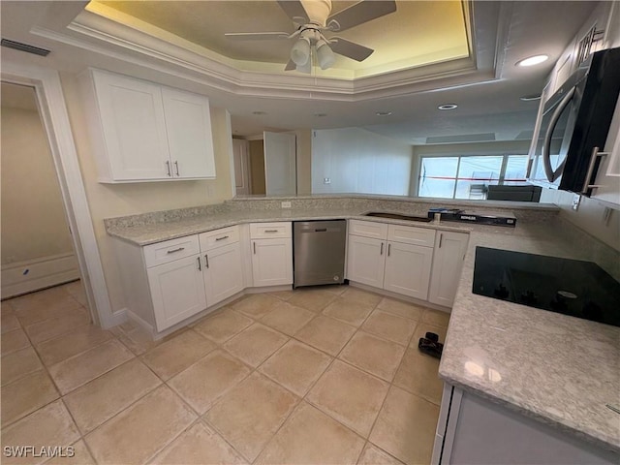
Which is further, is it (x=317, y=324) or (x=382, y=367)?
(x=317, y=324)

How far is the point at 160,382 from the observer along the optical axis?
1.71 m

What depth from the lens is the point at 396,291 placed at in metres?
2.70

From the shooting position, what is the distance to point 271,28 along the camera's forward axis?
1909mm

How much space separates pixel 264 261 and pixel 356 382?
1.53m

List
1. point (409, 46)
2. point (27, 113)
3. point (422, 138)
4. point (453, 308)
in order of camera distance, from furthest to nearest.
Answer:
point (422, 138)
point (27, 113)
point (409, 46)
point (453, 308)

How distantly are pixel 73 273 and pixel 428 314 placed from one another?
4258mm

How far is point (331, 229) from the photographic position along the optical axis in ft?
9.22

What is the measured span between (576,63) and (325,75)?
77.3 inches

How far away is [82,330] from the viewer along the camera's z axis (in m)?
2.24

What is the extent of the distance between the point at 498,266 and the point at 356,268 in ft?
5.47

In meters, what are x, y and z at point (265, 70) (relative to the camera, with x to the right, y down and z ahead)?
(-0.43, -1.60, 2.48)

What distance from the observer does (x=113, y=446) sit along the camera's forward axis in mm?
1320

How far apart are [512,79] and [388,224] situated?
1.49 m

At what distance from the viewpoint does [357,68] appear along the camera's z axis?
2596mm

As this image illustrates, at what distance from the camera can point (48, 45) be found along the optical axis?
1.49 meters

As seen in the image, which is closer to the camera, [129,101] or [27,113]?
[129,101]

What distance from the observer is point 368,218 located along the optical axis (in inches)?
107

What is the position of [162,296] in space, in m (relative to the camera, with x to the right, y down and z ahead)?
(-1.20, 0.52, 2.04)

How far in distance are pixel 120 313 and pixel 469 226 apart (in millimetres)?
3341

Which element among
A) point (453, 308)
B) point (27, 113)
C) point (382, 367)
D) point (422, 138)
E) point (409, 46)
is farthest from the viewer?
point (422, 138)

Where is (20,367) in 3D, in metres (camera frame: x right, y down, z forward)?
(-2.09, 0.98, 1.82)

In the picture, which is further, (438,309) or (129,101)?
(438,309)
